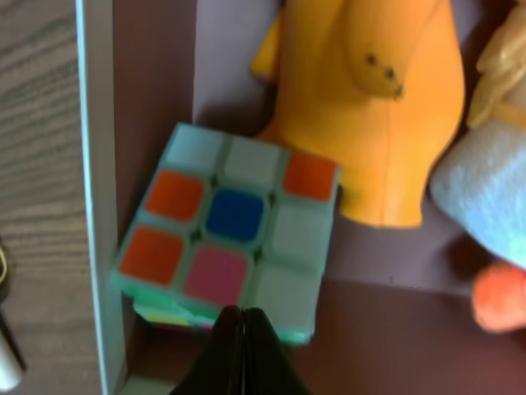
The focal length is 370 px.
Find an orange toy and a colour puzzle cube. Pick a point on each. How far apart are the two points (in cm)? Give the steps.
Orange toy: at (359, 52), depth ~ 9.6 cm
Colour puzzle cube: at (227, 241), depth ~ 11.0 cm
Offset across the image ~ 6.2 cm
Depth offset = 11.0 - 9.6 = 1.4 cm
Total distance = sqrt(offset across the image**2 + depth offset**2) = sqrt(6.2**2 + 1.4**2) = 6.4 cm
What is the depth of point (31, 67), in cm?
17.2
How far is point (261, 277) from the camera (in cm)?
10.6
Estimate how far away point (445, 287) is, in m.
0.18
